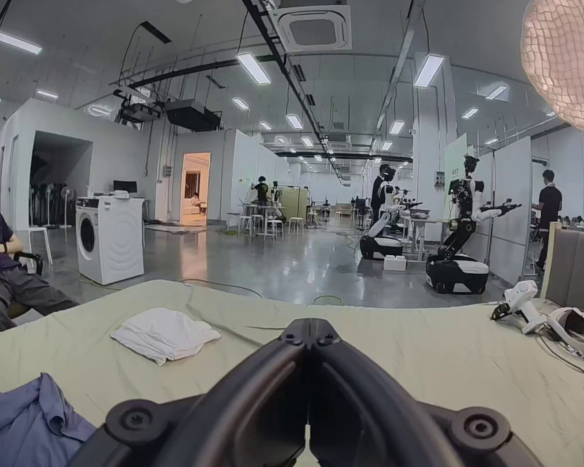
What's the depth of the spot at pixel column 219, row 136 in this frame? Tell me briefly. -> The distance between the lens and the spot at pixel column 219, row 136 is 6.594 meters.
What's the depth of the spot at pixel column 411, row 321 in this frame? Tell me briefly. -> The distance between the lens and the spot at pixel column 411, row 321 is 0.783 meters.
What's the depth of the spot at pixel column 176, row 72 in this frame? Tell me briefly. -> The distance between the lens and the spot at pixel column 176, row 72 is 4.314 meters.
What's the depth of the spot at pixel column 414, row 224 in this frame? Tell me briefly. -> The distance between the lens and the spot at pixel column 414, row 224 is 3.977 meters.
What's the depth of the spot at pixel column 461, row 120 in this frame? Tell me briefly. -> The distance between the lens and the spot at pixel column 461, row 120 is 5.054 meters.
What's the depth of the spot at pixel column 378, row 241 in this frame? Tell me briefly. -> The distance between the lens and the spot at pixel column 378, row 241 is 3.732 meters.
